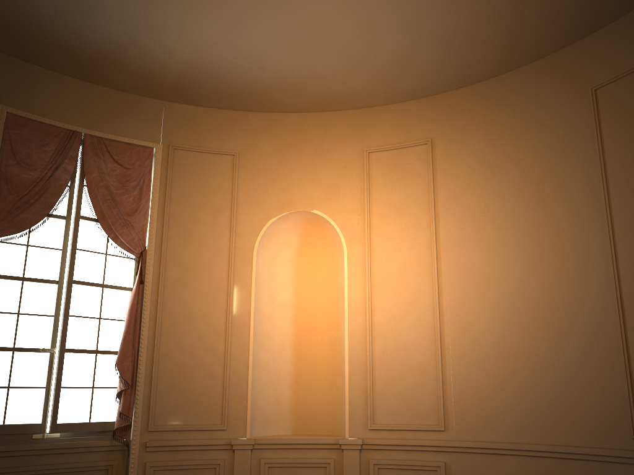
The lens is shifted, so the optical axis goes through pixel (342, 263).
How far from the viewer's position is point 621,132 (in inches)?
171

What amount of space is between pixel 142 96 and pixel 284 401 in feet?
11.3

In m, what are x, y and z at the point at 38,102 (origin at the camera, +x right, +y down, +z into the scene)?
(-2.79, -1.47, 5.03)

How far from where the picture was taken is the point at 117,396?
4907mm

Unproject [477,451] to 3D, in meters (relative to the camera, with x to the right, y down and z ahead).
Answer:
(1.15, 1.61, 4.68)

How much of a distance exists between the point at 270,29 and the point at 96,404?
12.0ft

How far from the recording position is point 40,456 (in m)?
4.70

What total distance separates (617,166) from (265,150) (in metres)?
3.38

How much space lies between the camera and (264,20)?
4.49m

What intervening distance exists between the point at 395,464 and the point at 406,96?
11.8 ft

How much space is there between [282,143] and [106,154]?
5.72 ft

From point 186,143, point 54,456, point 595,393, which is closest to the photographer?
point 595,393

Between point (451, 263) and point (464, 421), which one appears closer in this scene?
point (464, 421)

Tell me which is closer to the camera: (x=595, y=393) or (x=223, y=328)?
(x=595, y=393)

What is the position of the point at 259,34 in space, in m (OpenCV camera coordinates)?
(-0.71, -1.94, 4.67)

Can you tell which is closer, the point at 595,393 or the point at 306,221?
the point at 595,393

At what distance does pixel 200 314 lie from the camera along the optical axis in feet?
17.5

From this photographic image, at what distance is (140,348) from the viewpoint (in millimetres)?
5087

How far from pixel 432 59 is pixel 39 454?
4.91 m

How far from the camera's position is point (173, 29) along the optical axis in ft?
15.1

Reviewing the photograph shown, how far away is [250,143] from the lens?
19.1 ft

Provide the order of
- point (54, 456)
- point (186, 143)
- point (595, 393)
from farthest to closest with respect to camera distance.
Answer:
point (186, 143)
point (54, 456)
point (595, 393)

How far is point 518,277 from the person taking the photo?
4.79 meters
